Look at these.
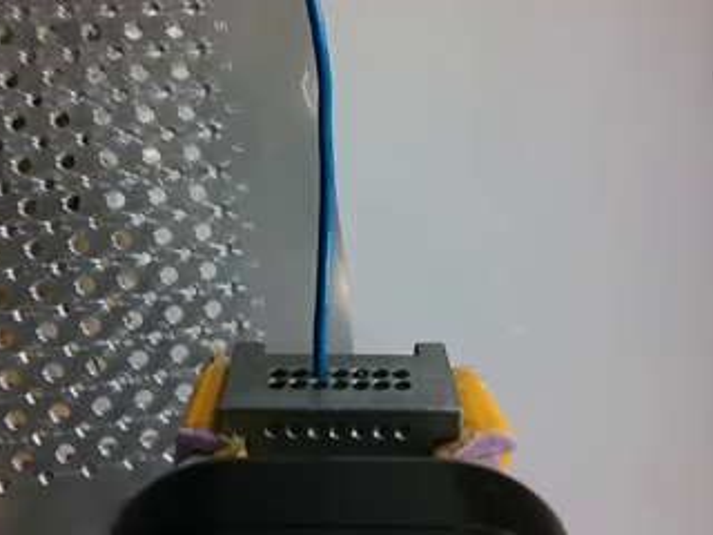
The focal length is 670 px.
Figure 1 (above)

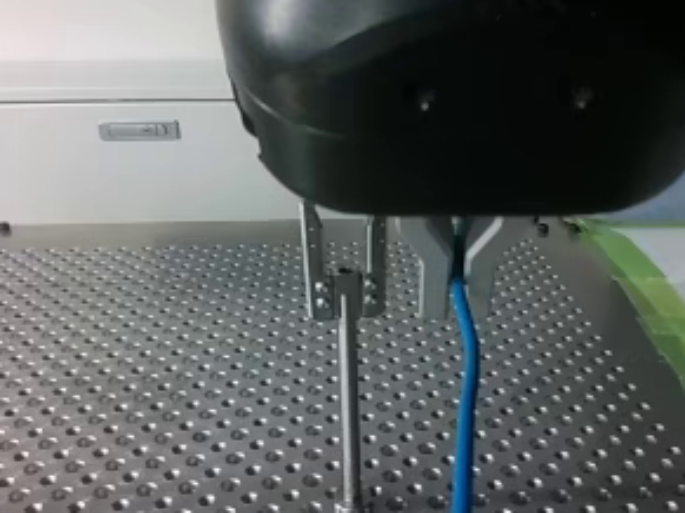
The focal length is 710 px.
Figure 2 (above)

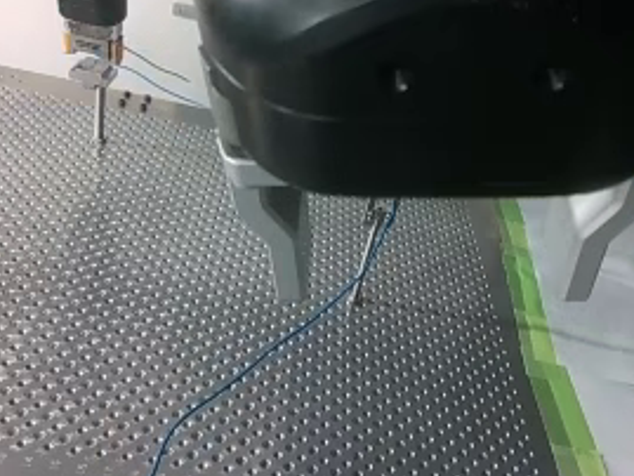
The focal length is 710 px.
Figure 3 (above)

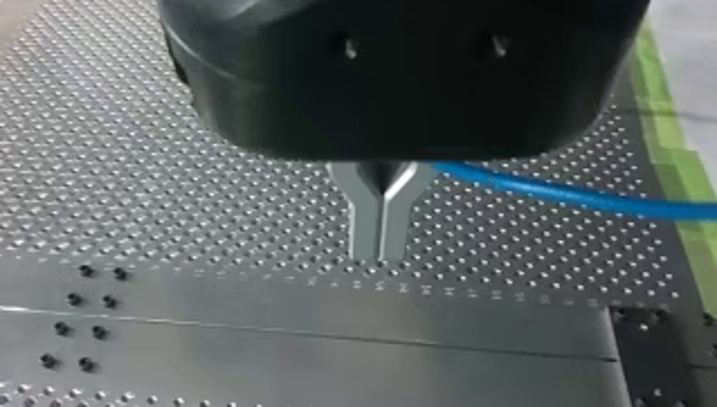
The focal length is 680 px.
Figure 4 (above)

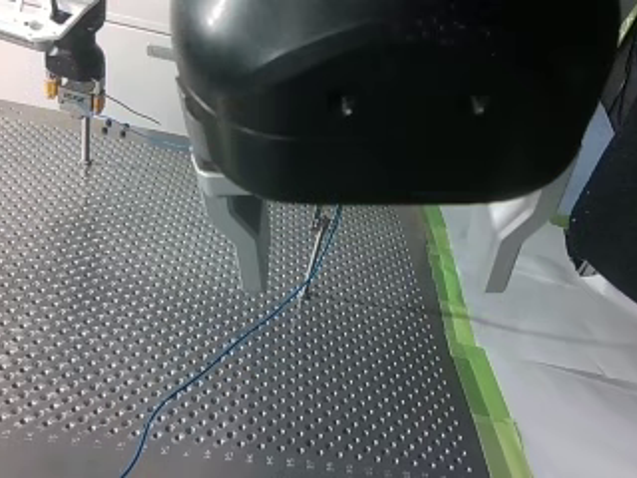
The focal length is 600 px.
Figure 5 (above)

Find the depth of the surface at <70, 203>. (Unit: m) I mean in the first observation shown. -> 0.328 metres
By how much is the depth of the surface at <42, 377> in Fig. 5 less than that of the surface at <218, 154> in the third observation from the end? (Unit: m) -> 0.408 metres
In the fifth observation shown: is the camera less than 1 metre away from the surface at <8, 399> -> yes
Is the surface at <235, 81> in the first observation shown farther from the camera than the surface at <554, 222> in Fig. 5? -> no
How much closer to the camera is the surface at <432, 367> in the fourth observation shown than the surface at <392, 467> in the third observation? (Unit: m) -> 0.085 metres
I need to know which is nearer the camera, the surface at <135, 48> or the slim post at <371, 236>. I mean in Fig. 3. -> the slim post at <371, 236>
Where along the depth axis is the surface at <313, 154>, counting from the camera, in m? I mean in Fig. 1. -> 0.357 metres
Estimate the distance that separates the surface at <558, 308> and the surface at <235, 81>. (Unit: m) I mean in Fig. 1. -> 0.225 metres
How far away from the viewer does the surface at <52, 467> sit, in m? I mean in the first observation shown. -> 0.322 metres
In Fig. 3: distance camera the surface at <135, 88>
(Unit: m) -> 1.559 metres
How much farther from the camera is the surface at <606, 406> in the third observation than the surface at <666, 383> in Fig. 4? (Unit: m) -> 0.213 metres
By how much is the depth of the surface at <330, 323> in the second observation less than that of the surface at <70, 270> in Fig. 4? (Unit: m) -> 0.079 metres
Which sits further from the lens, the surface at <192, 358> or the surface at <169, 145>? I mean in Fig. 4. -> the surface at <169, 145>
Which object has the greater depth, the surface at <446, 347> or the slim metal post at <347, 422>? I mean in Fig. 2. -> the surface at <446, 347>
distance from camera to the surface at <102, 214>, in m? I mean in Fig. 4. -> 0.635 metres
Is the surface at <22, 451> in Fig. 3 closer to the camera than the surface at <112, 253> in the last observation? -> yes
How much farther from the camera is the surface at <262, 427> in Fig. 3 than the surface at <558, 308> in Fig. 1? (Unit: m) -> 0.231 metres
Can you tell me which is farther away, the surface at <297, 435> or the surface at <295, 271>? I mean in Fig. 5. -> the surface at <295, 271>
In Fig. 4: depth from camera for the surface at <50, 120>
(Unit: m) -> 0.726 metres
